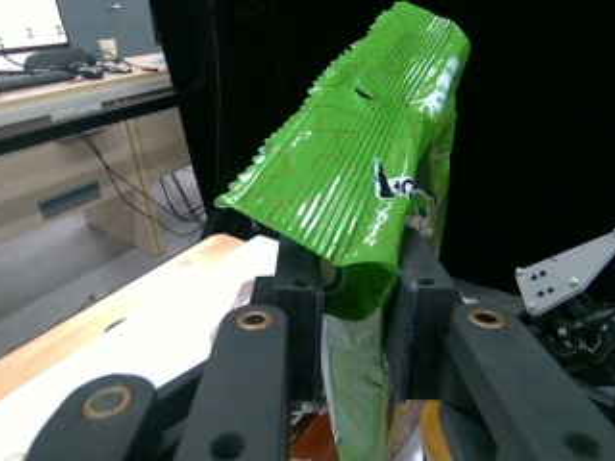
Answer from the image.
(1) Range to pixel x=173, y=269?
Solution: 64.5 cm
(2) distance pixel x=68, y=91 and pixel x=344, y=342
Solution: 154.2 cm
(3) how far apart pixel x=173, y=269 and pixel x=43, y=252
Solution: 154.4 cm
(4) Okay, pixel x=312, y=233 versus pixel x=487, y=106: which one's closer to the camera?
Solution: pixel x=312, y=233
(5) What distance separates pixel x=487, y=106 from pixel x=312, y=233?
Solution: 119.4 cm
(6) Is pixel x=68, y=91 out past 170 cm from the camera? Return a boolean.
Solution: false
